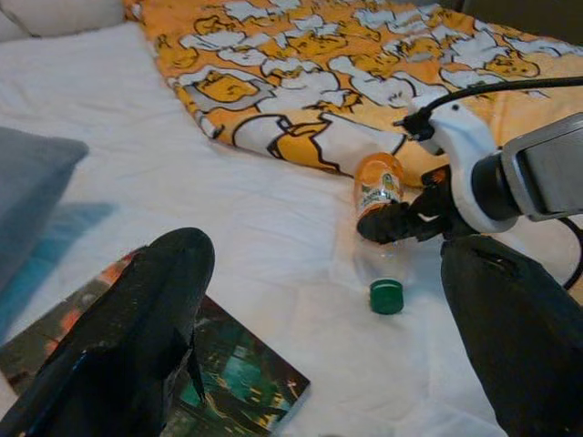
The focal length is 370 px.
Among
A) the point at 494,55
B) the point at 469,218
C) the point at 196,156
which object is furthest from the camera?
the point at 494,55

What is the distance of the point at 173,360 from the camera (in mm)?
74

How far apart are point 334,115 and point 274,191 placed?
0.480ft

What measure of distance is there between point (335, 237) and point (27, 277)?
29.5 cm

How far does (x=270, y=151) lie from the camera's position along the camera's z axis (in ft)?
1.633

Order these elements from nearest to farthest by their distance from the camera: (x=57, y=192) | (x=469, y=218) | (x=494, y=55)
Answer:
(x=469, y=218) → (x=57, y=192) → (x=494, y=55)

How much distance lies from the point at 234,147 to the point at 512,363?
489mm

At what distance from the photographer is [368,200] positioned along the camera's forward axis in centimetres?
37.7

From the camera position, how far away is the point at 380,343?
1.008 feet

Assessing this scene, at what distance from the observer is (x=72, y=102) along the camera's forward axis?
24.29 inches

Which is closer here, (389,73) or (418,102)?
(418,102)

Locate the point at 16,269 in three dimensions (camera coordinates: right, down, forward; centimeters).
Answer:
(-23.7, 4.1, 31.9)

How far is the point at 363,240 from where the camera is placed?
39.1 centimetres

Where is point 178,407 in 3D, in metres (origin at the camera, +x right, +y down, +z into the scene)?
(-0.079, 0.127, 0.255)

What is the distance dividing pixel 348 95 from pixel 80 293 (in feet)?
1.628

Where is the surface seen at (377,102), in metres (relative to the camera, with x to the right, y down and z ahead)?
(0.137, -0.195, 0.610)

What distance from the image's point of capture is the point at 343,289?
34.5 centimetres

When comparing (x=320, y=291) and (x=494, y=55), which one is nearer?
(x=320, y=291)

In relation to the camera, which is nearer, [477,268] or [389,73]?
[477,268]

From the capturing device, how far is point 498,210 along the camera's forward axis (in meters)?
0.247

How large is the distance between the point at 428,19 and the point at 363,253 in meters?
0.908

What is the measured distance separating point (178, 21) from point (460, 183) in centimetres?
87.1

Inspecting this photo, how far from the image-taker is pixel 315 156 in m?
0.474
